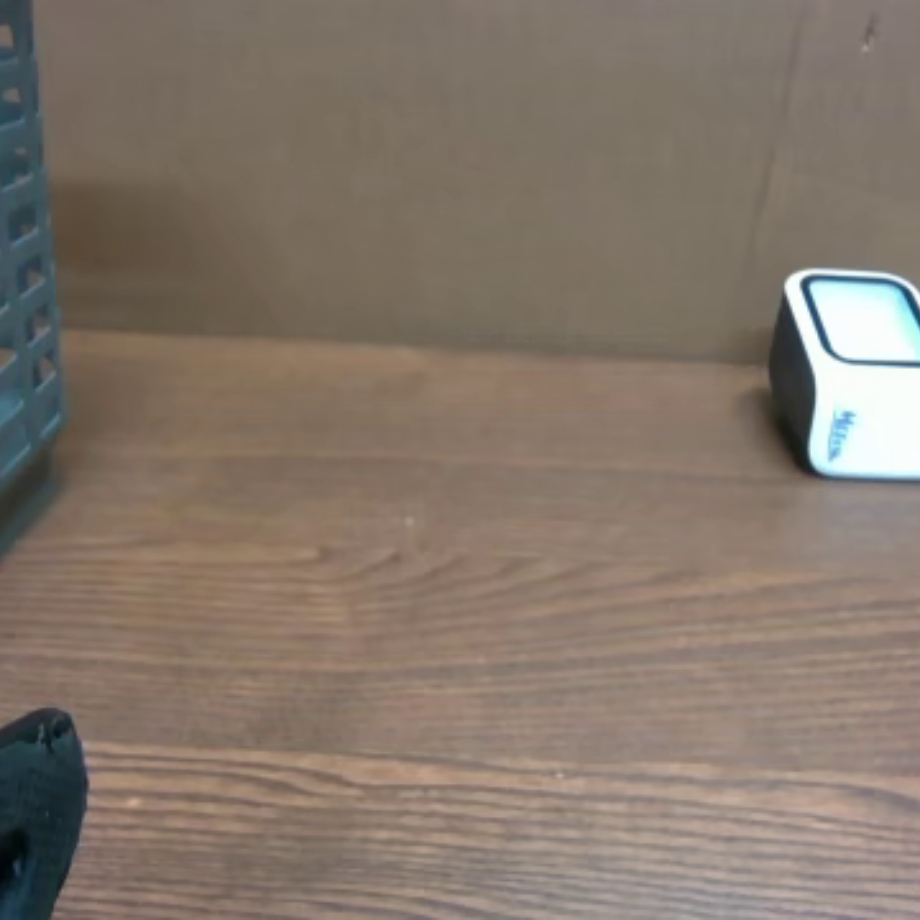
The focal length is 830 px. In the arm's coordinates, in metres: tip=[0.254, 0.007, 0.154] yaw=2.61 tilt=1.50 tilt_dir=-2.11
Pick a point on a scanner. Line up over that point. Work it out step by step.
Scanner: at (870, 374)
Going straight down, the gripper lands: below the image
Offset right in the image ≈ 0.206 m
Offset up in the image ≈ 0.356 m
Image right, in the arm's axes = (cos(yaw), sin(yaw)) = (cos(2.61), sin(2.61)) = (-0.862, 0.507)
Image up, in the arm's axes = (-sin(yaw), cos(yaw)) = (-0.507, -0.862)
Move = offset right × image right + offset up × image up = 0.206 × (-0.862, 0.507) + 0.356 × (-0.507, -0.862) = (-0.358, -0.202) m
New position = tip + move = (0.254, 0.007) + (-0.358, -0.202) = (-0.104, -0.195) m
Distance to move = √((-0.358)² + (-0.202)²) = 0.411 m
Lined up to begin with (within 0.02 m)? 0.411 ≥ 0.02, so no
